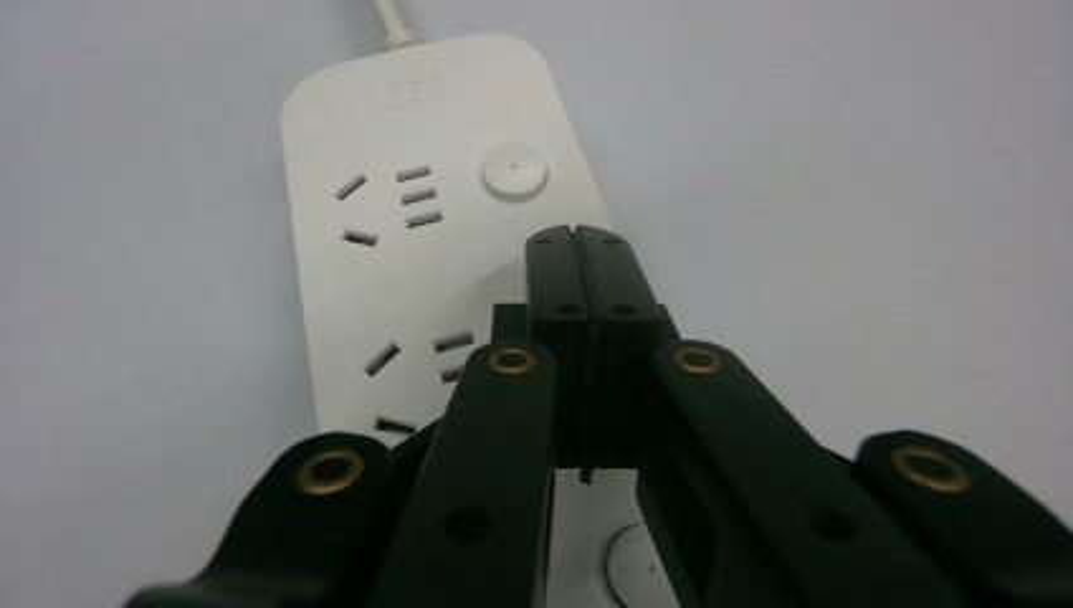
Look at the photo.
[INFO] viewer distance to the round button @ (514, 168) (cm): 12.6
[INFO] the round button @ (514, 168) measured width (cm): 1.4
